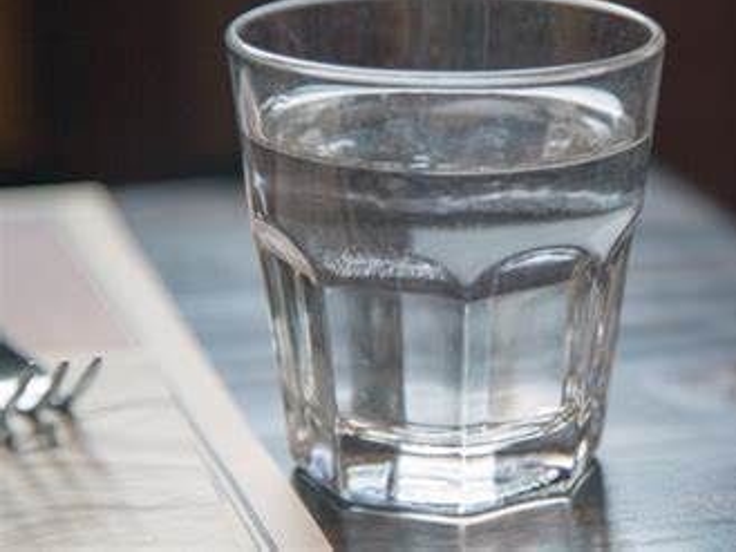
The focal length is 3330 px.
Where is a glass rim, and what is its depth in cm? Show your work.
Location: (444, 74)
Edge pixels: (224, 39), (663, 39)
Size in the image = 663 - 224 = 439 px
Real size ≈ 8.6 cm
Depth = focal length * real size / size in the image = 3330 * 8.6 / 439 = 65.2 cm
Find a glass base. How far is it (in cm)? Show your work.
Location: (455, 472)
Edge pixels: (309, 477), (589, 463)
Size in the image = sqrt((589 - 309)^2 + (477 - 463)^2) = 280 px
Real size ≈ 5.5 cm
Depth = focal length * real size / size in the image = 3330 * 5.5 / 280 = 65.4 cm
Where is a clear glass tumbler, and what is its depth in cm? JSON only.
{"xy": [446, 229], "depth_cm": 63.8}
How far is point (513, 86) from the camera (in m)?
0.628
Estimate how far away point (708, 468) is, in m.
0.678
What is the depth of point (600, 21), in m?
0.682
